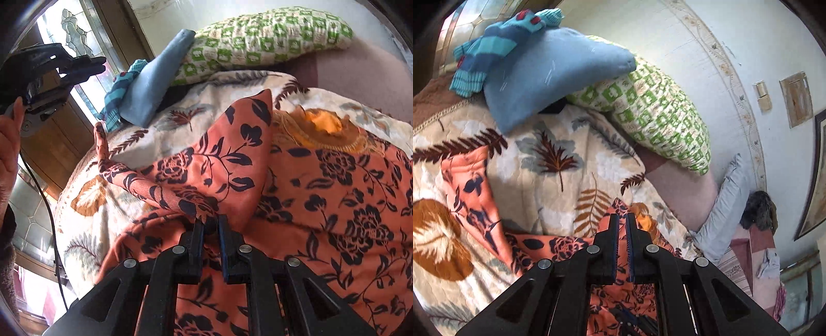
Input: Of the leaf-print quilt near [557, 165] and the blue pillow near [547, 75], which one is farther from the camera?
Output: the leaf-print quilt
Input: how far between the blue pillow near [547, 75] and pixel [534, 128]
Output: around 112 millimetres
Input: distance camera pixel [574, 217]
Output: around 296 millimetres
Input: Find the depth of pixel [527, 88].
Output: around 211 millimetres
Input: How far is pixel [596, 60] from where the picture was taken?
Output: around 240 millimetres
